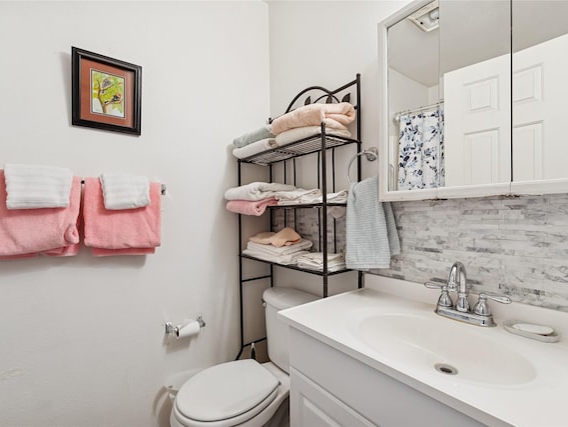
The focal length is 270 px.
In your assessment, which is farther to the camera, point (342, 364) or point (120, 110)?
point (120, 110)

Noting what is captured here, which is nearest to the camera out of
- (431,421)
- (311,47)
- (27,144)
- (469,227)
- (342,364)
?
(431,421)

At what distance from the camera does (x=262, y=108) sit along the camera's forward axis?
5.57ft

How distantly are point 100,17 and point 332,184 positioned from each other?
126cm

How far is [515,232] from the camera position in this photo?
2.59 ft

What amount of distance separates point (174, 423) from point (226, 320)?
1.80 feet

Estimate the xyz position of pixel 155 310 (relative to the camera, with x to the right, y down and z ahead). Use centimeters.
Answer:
(-62, 46, 132)

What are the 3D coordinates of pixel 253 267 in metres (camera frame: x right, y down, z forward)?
(-0.19, 0.32, 1.64)

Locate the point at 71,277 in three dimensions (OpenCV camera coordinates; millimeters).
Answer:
(-868, 261, 1122)

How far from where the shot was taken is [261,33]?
1697mm

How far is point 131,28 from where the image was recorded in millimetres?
1262

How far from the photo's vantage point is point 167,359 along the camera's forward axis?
135 cm

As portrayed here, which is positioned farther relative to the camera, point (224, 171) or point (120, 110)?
point (224, 171)

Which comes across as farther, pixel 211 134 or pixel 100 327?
pixel 211 134

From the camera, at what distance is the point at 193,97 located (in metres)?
1.43

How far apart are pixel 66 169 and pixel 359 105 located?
4.03 feet

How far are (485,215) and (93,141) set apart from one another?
1506 millimetres

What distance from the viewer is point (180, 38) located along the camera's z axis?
1.40 meters

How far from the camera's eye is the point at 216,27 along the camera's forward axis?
1.51 m

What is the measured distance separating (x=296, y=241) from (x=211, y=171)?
602mm

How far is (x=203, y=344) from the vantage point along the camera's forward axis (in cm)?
146

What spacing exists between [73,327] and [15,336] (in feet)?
0.56

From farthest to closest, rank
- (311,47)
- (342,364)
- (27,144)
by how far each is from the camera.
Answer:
1. (311,47)
2. (27,144)
3. (342,364)
